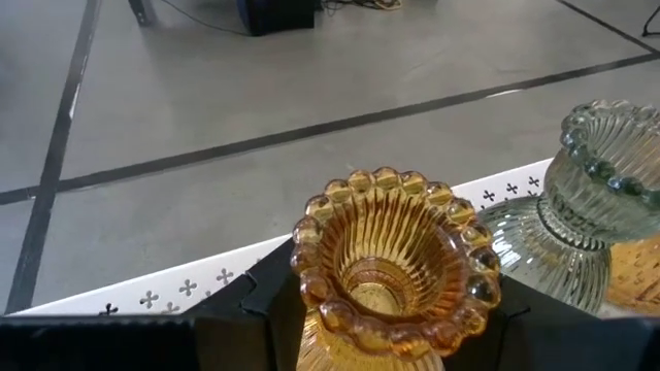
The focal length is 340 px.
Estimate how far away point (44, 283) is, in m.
1.145
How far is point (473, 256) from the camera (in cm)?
7.6
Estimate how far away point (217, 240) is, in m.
1.266
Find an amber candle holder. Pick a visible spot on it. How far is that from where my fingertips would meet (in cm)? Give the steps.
Where the fingertips would meet: pixel (363, 247), depth: about 11.0 cm
Amber candle holder: pixel (395, 262), depth: about 9.5 cm
Ahead = object depth - fingertip depth = 9.5 - 11.0 = -1.5 cm
Right of the fingertips: about 0.8 cm
Down from the fingertips: about 0.2 cm
Total distance = sqrt(ahead^2 + right^2 + down^2) = sqrt((-1.5)^2 + 0.8^2 + 0.2^2) = 1.7 cm
